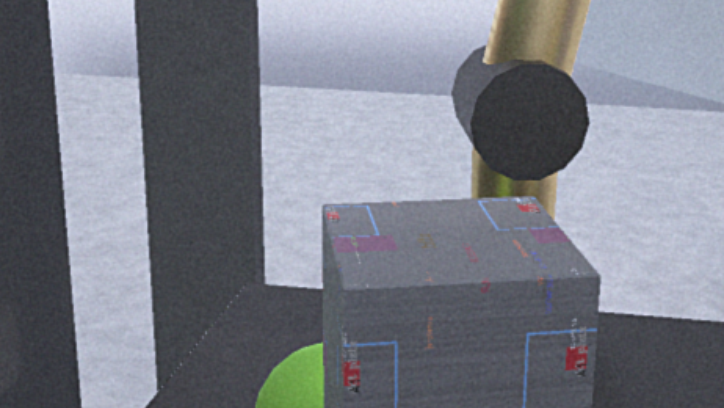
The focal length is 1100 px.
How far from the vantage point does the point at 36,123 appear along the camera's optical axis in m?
0.746

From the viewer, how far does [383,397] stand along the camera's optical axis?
313 mm

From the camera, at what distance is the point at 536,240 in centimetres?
33.4

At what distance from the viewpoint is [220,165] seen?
2.049 m

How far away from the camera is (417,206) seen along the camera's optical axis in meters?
0.365

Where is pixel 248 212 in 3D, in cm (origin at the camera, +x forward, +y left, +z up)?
(206.7, 21.0, -1.6)

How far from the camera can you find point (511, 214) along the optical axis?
357 millimetres

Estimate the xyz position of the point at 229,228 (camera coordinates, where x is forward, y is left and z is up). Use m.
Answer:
(2.086, 0.247, -0.045)

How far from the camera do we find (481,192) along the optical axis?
63.5 centimetres

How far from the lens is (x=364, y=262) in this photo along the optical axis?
31.8 centimetres

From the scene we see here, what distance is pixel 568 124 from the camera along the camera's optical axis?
0.601 m
